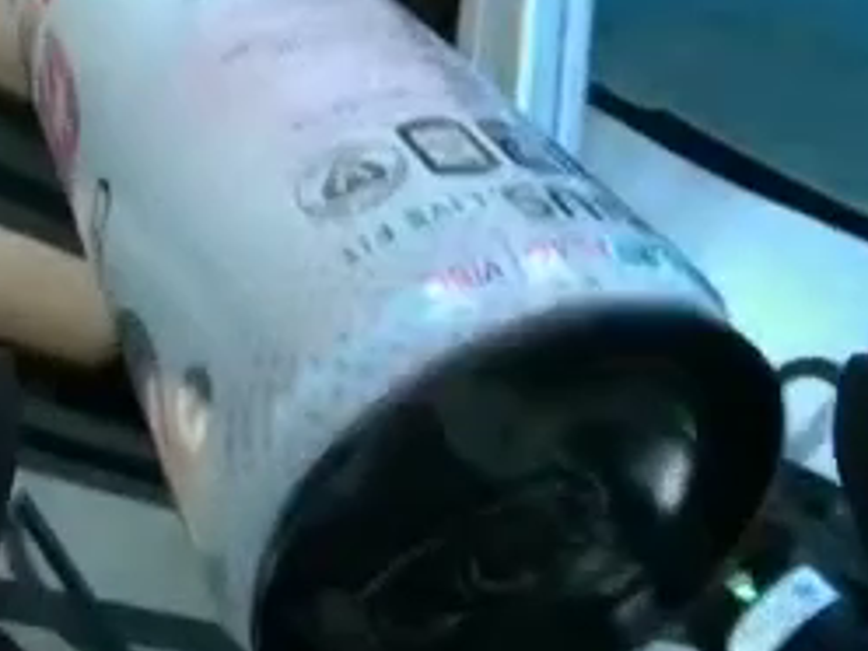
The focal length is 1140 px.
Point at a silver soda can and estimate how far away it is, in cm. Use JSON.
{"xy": [460, 397], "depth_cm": 9.3}
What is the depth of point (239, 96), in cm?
12.8
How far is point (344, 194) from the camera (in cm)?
10.7
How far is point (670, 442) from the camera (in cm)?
10.5
